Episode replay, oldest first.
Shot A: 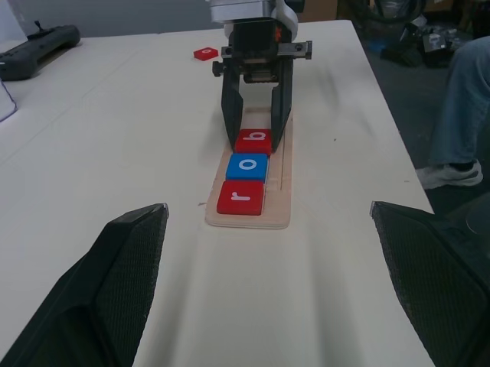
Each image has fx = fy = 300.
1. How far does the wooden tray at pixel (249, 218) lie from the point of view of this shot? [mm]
Approximately 206 mm.
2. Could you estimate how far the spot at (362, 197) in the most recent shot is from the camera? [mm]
About 217 mm from the camera.
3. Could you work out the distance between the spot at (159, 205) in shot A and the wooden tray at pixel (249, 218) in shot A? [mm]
About 111 mm apart.
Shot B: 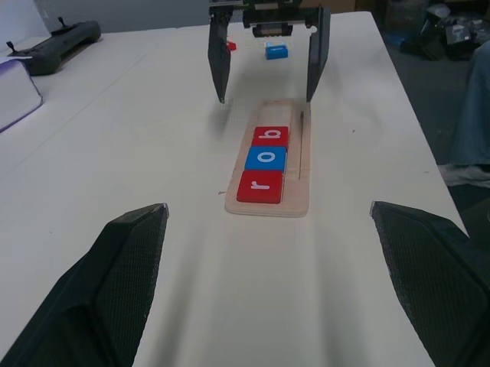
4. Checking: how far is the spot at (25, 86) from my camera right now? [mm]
The camera is 376 mm from the spot at (25, 86).
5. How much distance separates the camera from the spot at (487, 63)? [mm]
820 mm or so.
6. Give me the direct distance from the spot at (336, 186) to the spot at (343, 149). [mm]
About 47 mm.
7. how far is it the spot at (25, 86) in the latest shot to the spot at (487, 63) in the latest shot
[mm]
roughly 1066 mm
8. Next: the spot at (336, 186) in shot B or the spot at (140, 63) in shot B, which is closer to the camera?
the spot at (336, 186) in shot B
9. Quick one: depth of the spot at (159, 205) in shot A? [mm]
The depth is 100 mm.
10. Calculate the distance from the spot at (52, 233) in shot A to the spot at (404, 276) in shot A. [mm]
Just about 226 mm.
